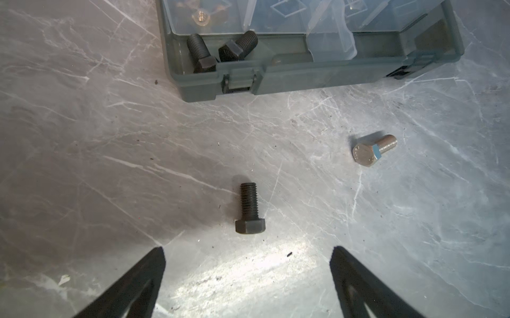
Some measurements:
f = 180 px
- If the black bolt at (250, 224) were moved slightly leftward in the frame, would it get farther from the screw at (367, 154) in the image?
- Yes
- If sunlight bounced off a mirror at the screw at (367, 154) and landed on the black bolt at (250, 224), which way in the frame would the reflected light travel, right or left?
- Left
